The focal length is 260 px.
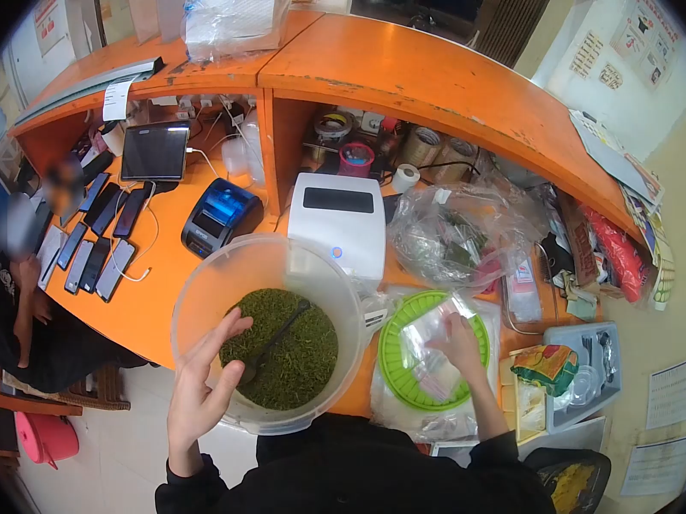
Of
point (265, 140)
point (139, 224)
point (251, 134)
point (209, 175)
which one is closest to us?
point (265, 140)

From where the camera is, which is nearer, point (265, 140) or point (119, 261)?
point (265, 140)

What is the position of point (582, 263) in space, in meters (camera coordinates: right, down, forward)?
(0.660, 0.015, 0.503)

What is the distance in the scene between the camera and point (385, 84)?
287 millimetres

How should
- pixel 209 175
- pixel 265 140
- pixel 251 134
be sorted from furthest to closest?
pixel 209 175 → pixel 251 134 → pixel 265 140

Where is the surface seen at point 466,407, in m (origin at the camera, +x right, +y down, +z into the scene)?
(0.259, 0.320, 0.449)

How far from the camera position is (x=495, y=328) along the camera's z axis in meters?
0.526

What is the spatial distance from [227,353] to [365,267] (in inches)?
11.33

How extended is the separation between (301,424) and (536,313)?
699mm

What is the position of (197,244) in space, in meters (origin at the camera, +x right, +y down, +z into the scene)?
(-0.323, -0.028, 0.522)

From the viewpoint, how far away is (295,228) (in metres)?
0.443

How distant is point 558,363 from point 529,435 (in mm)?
210

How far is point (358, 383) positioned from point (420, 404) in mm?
132

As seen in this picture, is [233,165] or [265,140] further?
[233,165]

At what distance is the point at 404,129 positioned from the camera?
66.1 centimetres

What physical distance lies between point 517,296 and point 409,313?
35.7 cm

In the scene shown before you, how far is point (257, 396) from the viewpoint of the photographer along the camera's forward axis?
1.207 ft

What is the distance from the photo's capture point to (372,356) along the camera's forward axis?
512mm

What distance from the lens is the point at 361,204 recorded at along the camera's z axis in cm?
48.2

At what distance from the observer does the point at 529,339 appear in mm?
572

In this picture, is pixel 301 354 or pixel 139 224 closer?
pixel 301 354

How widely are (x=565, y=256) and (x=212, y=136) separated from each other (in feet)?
3.955

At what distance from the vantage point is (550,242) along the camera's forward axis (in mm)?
653
